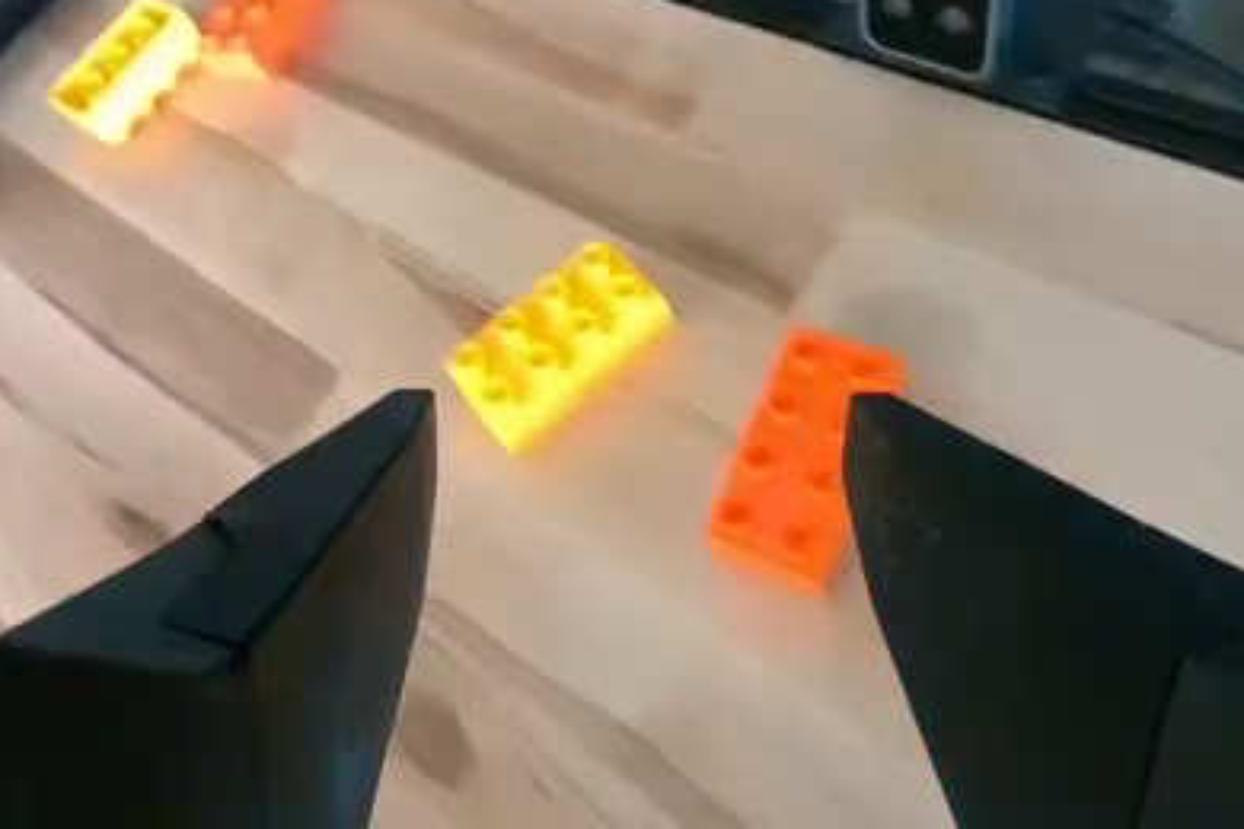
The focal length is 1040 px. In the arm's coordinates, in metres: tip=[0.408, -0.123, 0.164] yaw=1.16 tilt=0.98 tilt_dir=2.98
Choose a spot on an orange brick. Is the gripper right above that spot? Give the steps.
Orange brick: pixel (795, 457)
Going straight down, the gripper lands at: (864, 725)
Error right in the image ≈ -0.004 m
Error up in the image ≈ 0.060 m
Image right, in the arm's axes = (cos(yaw), sin(yaw)) = (cos(1.16), sin(1.16)) = (0.399, 0.917)
Image up, in the arm's axes = (-sin(yaw), cos(yaw)) = (-0.917, 0.399)
Move = error right × image right + error up × image up = -0.004 × (0.399, 0.917) + 0.060 × (-0.917, 0.399) = (-0.057, 0.020) m
Target = tip + move = (0.408, -0.123) + (-0.057, 0.020) = (0.351, -0.103) m
Distance to move = √((-0.057)² + 0.020²) = 0.060 m
Lined up (within 0.02 m)? 0.060 ≥ 0.02, so no
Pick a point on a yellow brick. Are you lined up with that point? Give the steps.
Yellow brick: pixel (559, 345)
Going straight down, the gripper lands at: (864, 725)
Error right in the image ≈ -0.068 m
Error up in the image ≈ 0.104 m
Image right, in the arm's axes = (cos(yaw), sin(yaw)) = (cos(1.16), sin(1.16)) = (0.399, 0.917)
Image up, in the arm's axes = (-sin(yaw), cos(yaw)) = (-0.917, 0.399)
Move = error right × image right + error up × image up = -0.068 × (0.399, 0.917) + 0.104 × (-0.917, 0.399) = (-0.122, -0.021) m
Target = tip + move = (0.408, -0.123) + (-0.122, -0.021) = (0.286, -0.144) m
Distance to move = √((-0.122)² + (-0.021)²) = 0.124 m
Lined up (within 0.02 m)? 0.124 ≥ 0.02, so no
